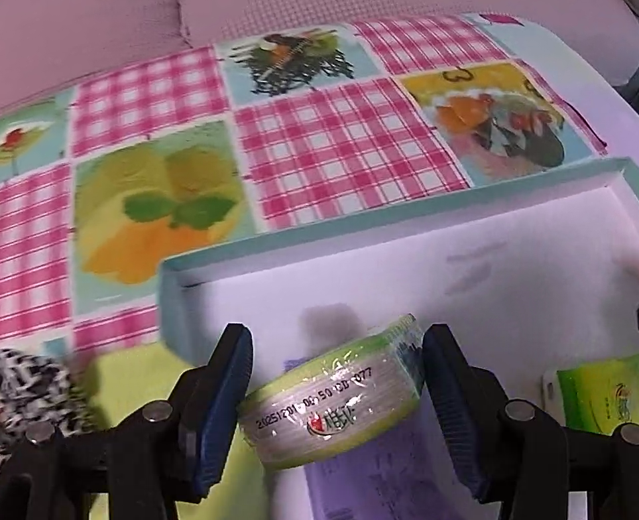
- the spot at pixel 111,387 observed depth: 16.4 centimetres
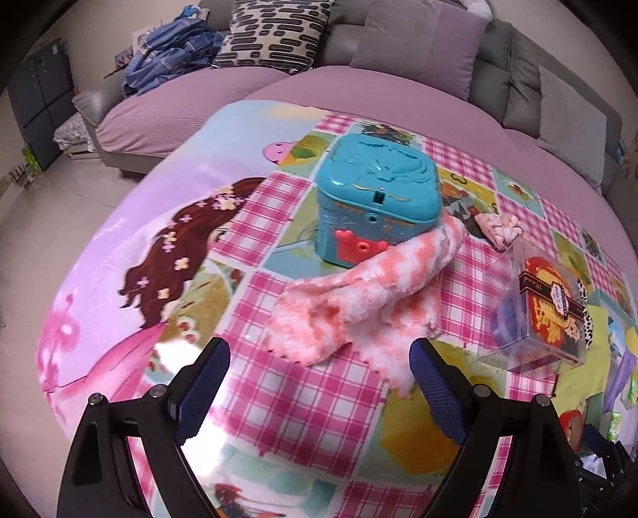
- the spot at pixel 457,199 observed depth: 26.0 centimetres
